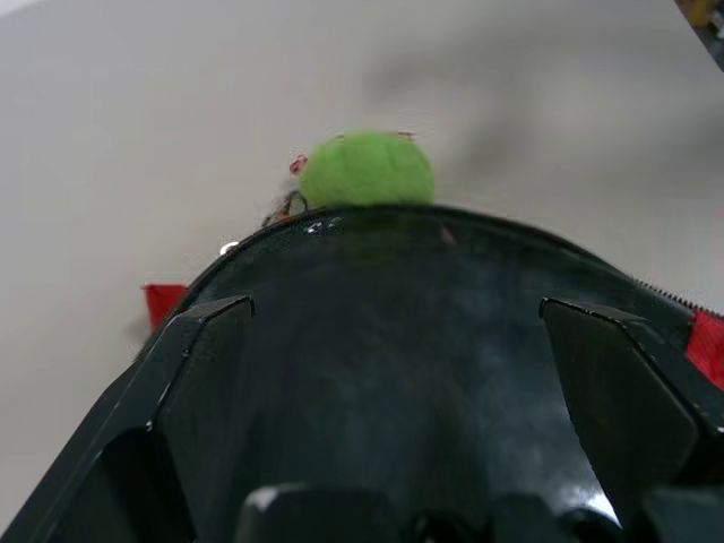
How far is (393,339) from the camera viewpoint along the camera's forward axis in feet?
0.50

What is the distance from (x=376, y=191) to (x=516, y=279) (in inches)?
2.69

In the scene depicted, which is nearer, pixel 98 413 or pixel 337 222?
pixel 98 413

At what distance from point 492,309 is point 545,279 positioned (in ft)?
0.08

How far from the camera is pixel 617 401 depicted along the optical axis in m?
0.07

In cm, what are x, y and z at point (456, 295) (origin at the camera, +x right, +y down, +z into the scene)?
(3.5, 0.8, 16.6)

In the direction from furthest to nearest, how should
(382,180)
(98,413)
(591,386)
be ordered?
(382,180) > (591,386) > (98,413)

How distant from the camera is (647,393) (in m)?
0.07

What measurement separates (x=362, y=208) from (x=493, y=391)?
0.09 m

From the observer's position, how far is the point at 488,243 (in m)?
0.18

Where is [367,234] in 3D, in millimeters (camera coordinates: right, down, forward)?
(2, -16, 182)

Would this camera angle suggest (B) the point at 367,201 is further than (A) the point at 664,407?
Yes

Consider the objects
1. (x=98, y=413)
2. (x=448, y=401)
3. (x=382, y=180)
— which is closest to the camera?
(x=98, y=413)

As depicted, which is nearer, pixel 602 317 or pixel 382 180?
pixel 602 317

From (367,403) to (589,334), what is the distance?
0.237 feet

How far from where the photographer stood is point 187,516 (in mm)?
64

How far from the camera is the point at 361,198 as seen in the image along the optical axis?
18.4cm

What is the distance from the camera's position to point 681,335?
14.4 centimetres

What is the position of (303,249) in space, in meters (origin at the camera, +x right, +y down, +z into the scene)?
(-0.023, -0.009, 0.178)

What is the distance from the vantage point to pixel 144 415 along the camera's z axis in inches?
2.30

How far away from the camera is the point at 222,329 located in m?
0.08

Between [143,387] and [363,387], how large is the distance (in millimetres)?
86

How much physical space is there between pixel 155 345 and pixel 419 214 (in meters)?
0.13
